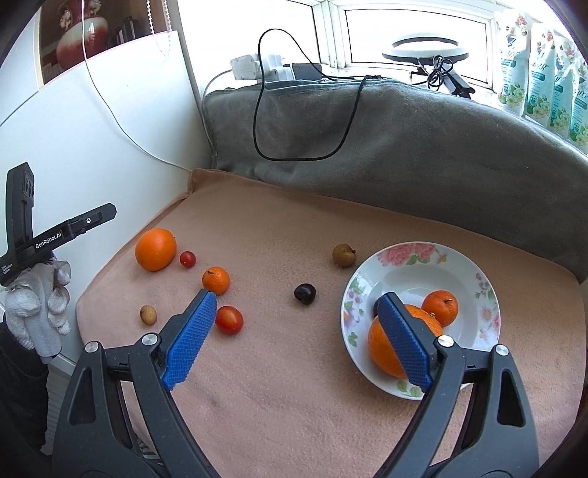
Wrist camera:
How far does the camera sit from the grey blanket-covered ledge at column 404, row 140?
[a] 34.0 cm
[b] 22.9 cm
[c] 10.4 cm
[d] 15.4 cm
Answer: b
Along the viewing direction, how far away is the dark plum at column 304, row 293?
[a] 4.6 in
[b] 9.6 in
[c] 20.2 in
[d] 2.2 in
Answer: b
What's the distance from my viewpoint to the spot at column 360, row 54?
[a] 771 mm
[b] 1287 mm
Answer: a
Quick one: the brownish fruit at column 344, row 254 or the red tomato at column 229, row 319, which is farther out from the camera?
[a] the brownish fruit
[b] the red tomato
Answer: a
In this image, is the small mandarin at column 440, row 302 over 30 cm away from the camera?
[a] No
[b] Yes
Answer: a
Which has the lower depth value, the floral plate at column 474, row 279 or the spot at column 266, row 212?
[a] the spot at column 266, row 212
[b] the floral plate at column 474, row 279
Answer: b
